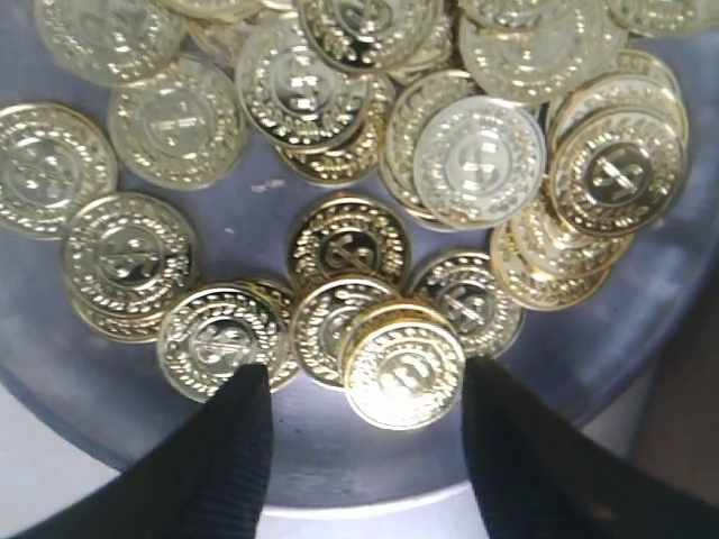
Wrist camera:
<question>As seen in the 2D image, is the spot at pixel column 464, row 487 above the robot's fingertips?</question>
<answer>No.</answer>
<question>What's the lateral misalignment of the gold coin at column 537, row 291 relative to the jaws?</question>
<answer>About 1.9in to the right.</answer>
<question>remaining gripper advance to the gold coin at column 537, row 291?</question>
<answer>1.4in more.</answer>
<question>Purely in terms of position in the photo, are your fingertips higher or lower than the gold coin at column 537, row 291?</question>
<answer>The fingertips are lower in the photo.</answer>
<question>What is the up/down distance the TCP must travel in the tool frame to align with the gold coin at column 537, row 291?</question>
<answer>You need 0.4in up.</answer>
